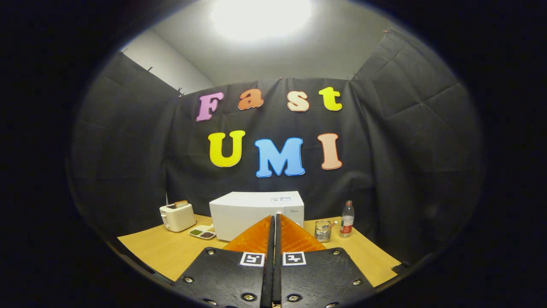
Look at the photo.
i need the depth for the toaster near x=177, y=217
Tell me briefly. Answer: The camera sees the toaster near x=177, y=217 at a depth of 537 mm.
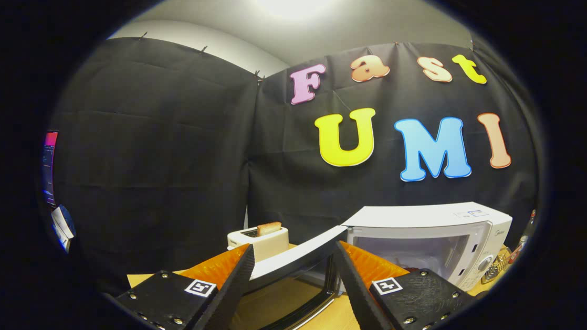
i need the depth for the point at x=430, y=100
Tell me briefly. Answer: The camera sees the point at x=430, y=100 at a depth of 543 mm.
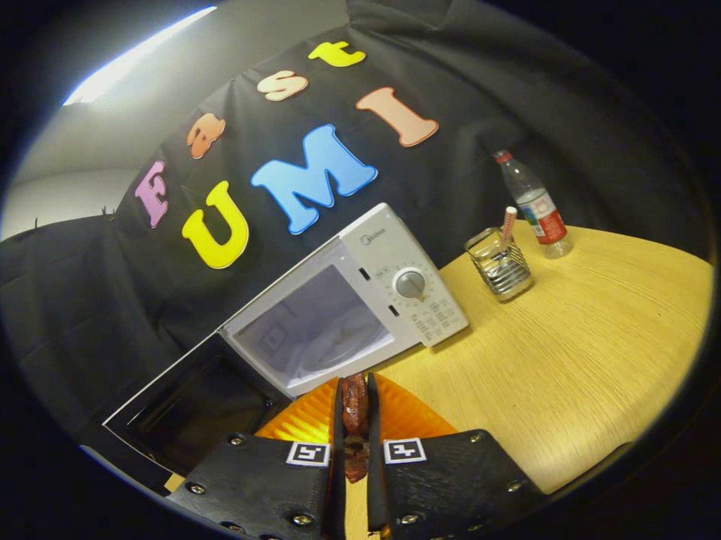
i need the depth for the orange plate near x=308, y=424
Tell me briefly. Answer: The camera sees the orange plate near x=308, y=424 at a depth of 80 mm.
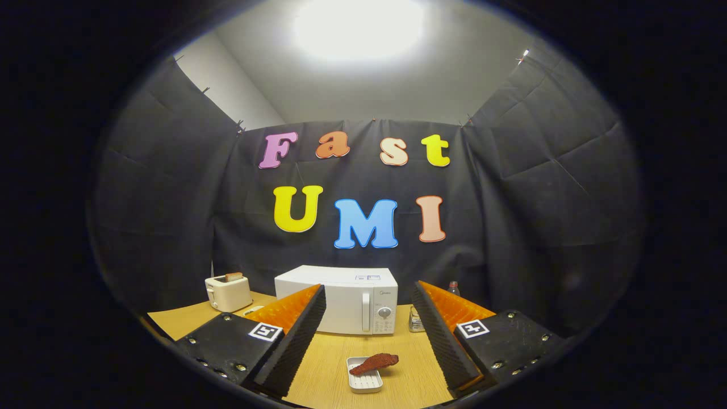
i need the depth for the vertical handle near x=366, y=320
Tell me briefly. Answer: The camera sees the vertical handle near x=366, y=320 at a depth of 474 mm.
